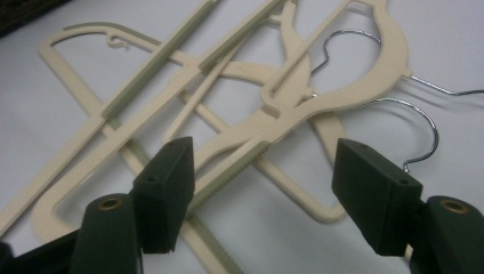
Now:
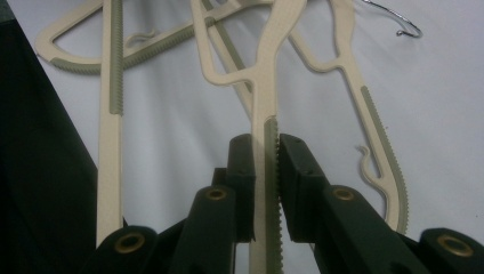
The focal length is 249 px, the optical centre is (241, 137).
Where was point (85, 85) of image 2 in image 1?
out of view
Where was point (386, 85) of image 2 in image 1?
hidden
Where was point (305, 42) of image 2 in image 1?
[298, 180]
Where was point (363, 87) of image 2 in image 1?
hidden
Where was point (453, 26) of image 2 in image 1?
[458, 92]
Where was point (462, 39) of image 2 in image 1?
[478, 104]
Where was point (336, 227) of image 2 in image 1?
on the gripper
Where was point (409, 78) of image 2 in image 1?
[450, 182]
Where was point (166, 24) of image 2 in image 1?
hidden
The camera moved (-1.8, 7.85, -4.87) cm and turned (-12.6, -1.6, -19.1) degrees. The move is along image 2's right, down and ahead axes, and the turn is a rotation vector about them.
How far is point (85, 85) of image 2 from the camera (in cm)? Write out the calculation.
Same point in image 1: out of view, so can't triangulate
Depth by eye ≈ 17.6 cm
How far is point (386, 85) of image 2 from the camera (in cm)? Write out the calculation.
Same point in image 1: hidden, so can't triangulate
Depth by eye ≈ 18.8 cm
